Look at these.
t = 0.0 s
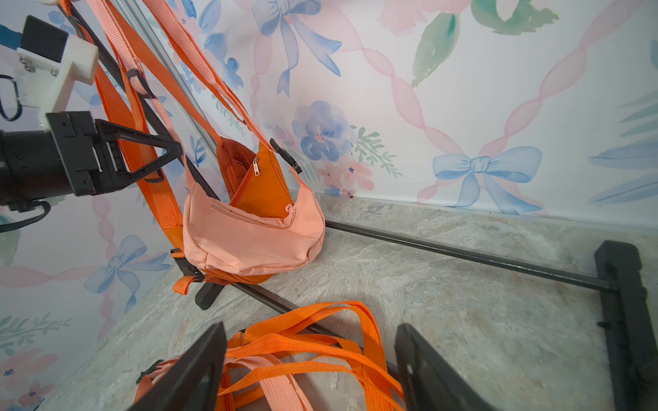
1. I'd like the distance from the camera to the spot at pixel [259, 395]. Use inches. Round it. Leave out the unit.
12
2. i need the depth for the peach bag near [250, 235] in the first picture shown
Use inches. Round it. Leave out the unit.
15
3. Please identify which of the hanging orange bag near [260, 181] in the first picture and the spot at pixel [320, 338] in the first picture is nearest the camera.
spot at pixel [320, 338] in the first picture
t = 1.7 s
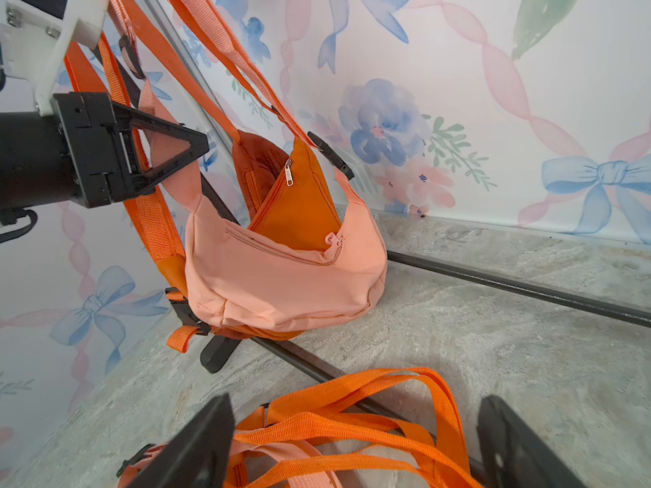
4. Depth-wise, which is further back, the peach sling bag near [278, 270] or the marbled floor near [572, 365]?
peach sling bag
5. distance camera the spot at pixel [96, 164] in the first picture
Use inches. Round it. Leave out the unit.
8
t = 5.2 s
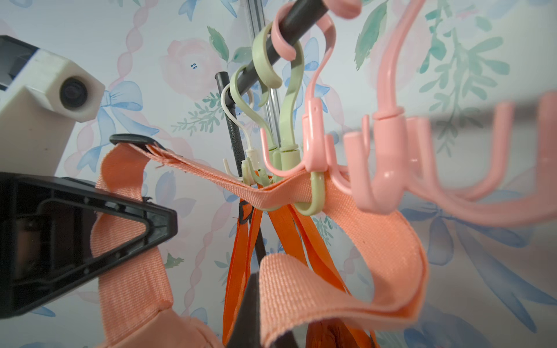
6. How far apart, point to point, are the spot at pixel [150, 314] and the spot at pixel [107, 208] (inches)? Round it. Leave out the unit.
3
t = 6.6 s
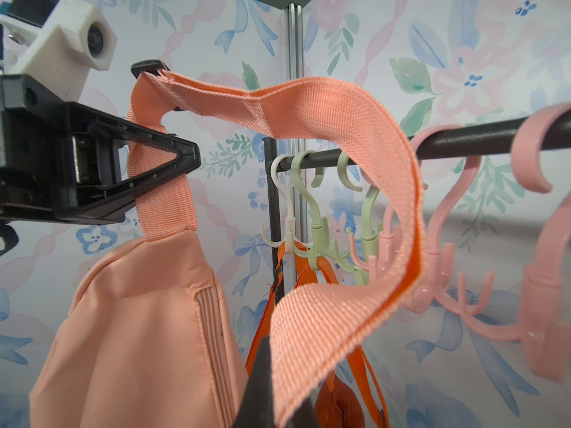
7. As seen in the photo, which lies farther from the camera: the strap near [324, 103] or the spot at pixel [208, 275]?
spot at pixel [208, 275]
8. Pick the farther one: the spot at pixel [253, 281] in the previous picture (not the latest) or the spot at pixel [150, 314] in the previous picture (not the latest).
spot at pixel [150, 314] in the previous picture (not the latest)
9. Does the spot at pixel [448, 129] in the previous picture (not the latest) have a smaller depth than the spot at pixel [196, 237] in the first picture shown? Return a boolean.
True
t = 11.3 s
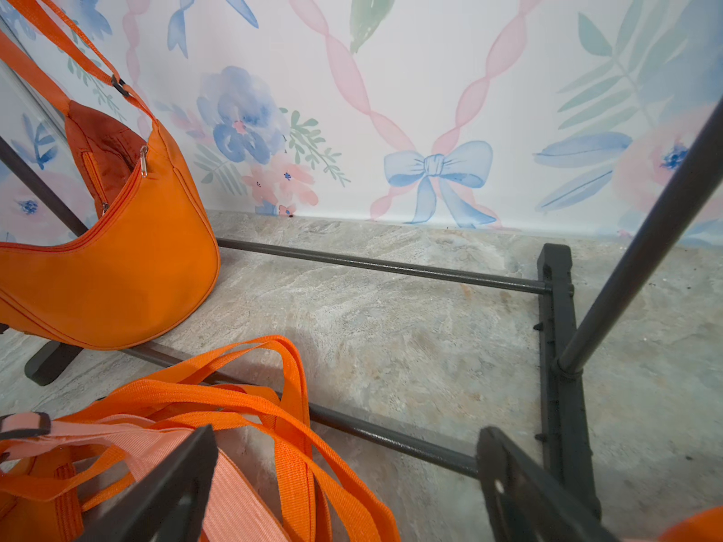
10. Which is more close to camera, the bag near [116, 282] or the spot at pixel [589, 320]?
spot at pixel [589, 320]
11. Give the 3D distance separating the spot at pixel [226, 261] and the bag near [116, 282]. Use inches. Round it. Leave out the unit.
6
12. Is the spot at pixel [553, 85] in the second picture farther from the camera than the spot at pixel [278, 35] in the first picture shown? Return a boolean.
False
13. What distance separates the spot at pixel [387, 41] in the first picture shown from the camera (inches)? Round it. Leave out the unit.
14
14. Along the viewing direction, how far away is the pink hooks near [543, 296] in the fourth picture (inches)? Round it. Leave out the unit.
5
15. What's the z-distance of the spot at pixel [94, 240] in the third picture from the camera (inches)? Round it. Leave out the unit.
5
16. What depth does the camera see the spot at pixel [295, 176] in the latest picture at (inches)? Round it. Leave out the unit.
20
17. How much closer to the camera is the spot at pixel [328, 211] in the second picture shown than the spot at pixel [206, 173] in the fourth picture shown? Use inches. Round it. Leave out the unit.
3
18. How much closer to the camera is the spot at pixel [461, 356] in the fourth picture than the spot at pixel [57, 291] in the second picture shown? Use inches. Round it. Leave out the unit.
9
